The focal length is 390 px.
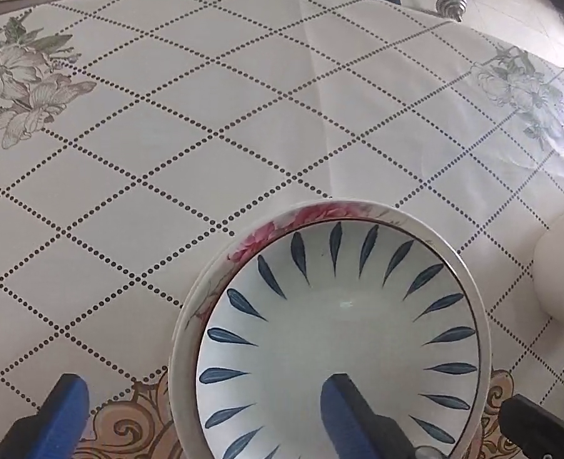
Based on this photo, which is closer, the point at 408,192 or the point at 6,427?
the point at 6,427

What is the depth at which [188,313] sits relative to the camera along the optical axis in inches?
7.58

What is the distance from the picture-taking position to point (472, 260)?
284 mm

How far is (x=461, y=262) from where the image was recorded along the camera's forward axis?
0.761ft

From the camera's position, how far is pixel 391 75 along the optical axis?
310 millimetres

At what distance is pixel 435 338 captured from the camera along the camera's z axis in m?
0.234

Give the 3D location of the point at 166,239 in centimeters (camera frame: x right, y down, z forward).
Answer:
(-7.6, 0.6, 24.3)

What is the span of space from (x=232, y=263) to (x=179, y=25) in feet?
0.710

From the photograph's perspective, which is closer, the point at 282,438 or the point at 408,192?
the point at 282,438

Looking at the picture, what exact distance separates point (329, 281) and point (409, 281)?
0.178 feet

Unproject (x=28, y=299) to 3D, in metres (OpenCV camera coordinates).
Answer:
(-0.170, 0.044, 0.215)

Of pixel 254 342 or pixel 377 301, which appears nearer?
pixel 254 342

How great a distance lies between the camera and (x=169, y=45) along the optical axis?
278 millimetres

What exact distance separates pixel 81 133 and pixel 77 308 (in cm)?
12.9

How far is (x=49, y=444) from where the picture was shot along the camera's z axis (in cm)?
7.2

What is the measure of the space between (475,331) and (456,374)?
31 mm

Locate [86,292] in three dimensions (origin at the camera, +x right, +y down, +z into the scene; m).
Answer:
(-0.127, 0.040, 0.224)

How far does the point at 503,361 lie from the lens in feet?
0.894

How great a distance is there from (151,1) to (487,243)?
35.3 cm

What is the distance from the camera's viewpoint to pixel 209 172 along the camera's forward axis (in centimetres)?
25.8

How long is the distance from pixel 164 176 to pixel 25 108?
5.32 inches
